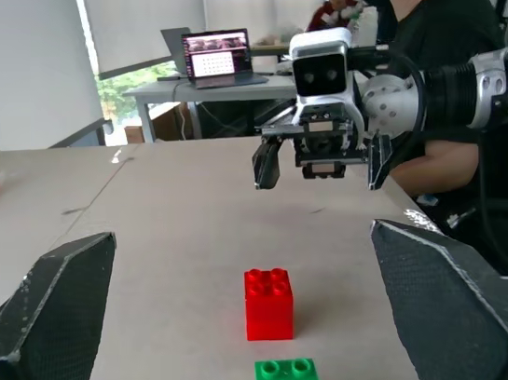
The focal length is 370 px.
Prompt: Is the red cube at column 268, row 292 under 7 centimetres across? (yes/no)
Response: Yes.

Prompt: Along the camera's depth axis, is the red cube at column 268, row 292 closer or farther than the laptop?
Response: Closer.

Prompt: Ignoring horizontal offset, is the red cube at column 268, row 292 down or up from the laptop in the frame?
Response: Down.

